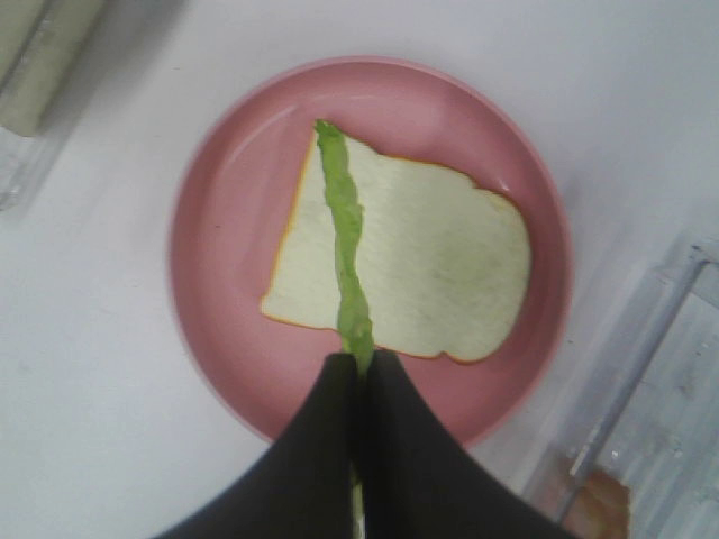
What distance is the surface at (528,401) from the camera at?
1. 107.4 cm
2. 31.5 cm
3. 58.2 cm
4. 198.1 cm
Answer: 2.
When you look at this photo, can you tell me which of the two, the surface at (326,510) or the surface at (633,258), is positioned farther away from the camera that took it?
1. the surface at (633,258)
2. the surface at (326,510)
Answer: 1.
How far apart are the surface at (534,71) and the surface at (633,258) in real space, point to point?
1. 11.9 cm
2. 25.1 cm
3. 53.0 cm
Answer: 1.
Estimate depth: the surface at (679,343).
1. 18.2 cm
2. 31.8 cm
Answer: 2.
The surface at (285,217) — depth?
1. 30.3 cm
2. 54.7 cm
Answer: 1.
